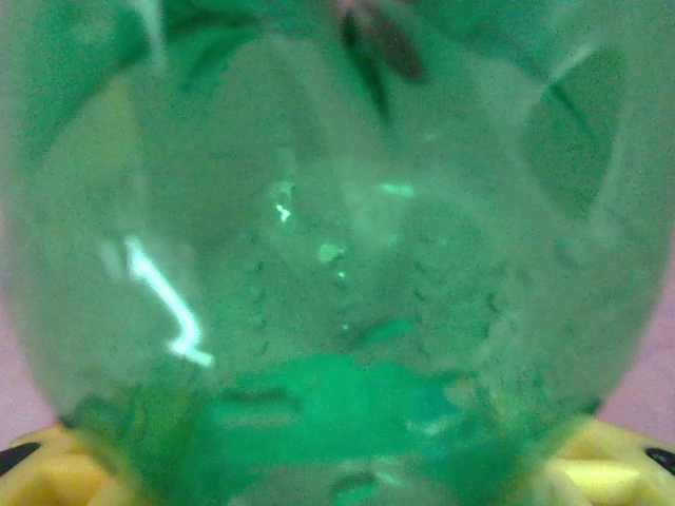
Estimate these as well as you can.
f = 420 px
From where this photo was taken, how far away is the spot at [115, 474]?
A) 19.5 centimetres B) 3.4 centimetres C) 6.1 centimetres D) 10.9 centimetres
C)

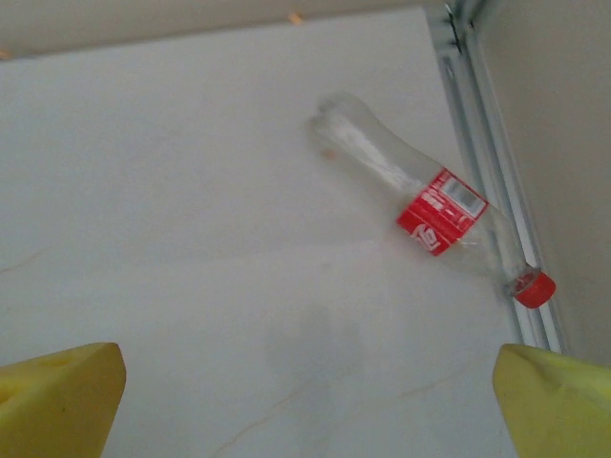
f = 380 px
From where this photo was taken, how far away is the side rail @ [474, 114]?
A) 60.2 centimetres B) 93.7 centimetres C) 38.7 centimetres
C)

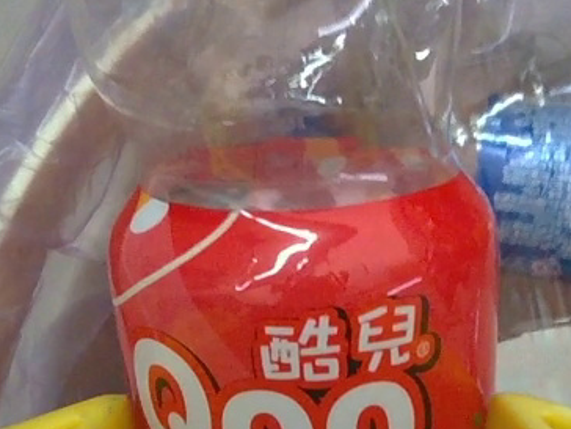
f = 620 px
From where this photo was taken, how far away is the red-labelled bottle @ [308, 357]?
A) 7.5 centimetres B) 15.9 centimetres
A)

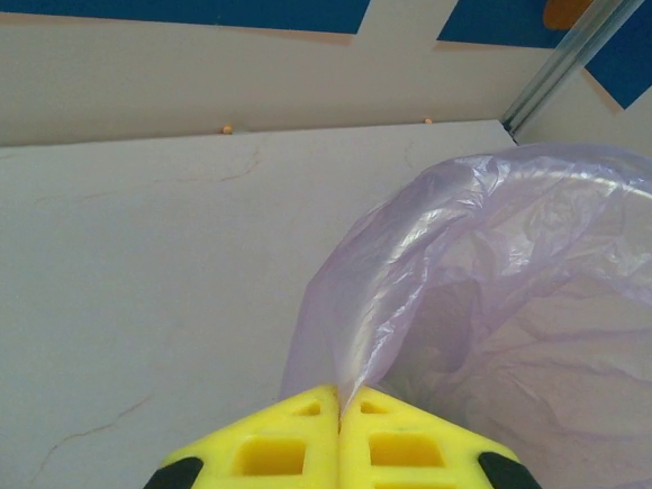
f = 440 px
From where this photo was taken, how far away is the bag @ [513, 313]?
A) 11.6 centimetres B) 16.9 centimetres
B)

